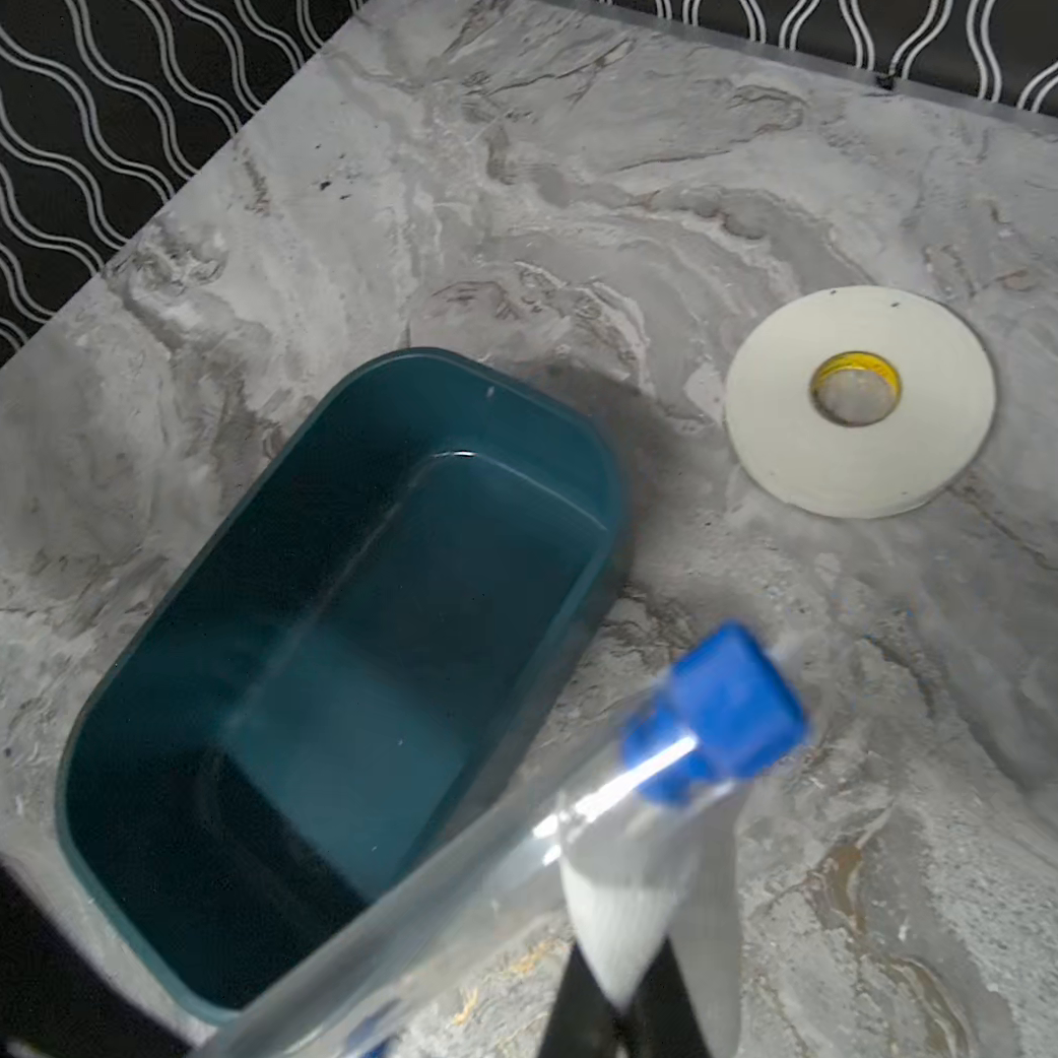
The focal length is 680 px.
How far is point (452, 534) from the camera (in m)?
0.35
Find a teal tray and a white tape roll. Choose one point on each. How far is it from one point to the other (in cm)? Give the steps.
Teal tray: at (315, 714), depth ≈ 33.0 cm
White tape roll: at (856, 350), depth ≈ 33.6 cm
Difference across the image ≈ 31.1 cm
Depth difference = 33.6 − 33.0 = 0.6 cm
Distance = √(difference across the image² + depth difference²) = √(31.1² + 0.6²) = 31.1 cm
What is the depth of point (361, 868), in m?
0.30
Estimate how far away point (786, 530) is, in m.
0.32
